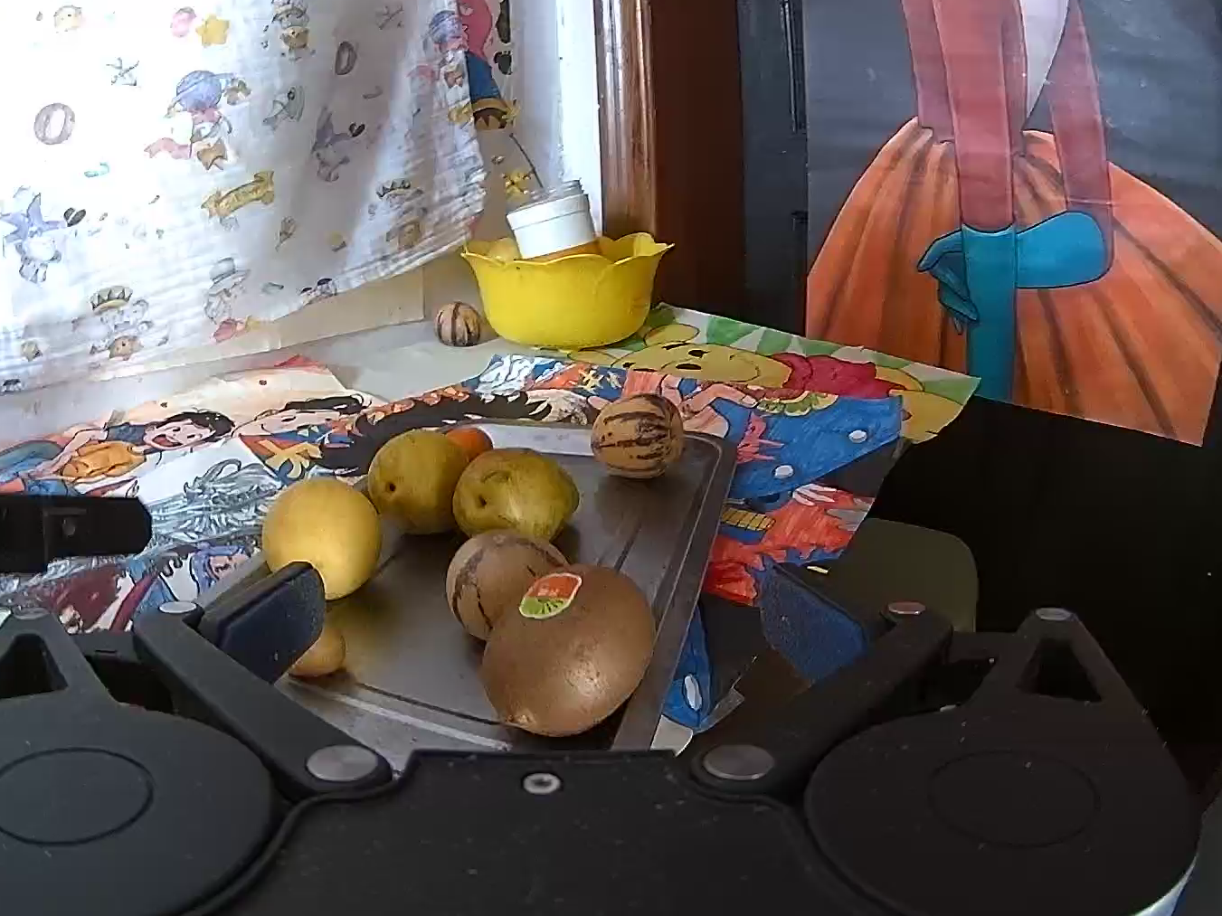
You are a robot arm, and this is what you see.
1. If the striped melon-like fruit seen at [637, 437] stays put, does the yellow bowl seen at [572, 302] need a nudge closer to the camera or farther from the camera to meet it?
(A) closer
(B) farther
(A) closer
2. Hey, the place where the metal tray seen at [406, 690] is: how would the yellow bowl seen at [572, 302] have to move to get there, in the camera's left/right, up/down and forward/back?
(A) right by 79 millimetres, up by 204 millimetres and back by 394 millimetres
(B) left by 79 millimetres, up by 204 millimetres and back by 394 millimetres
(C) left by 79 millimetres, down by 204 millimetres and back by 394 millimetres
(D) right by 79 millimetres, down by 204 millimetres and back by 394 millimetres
(C) left by 79 millimetres, down by 204 millimetres and back by 394 millimetres
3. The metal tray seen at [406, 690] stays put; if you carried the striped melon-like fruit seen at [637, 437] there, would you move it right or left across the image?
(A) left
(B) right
(A) left
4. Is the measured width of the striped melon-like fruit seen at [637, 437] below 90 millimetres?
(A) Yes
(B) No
(A) Yes
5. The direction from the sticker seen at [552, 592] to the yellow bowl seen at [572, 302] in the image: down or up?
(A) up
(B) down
(A) up
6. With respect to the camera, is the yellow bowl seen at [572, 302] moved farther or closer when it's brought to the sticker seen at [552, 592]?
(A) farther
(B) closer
(B) closer
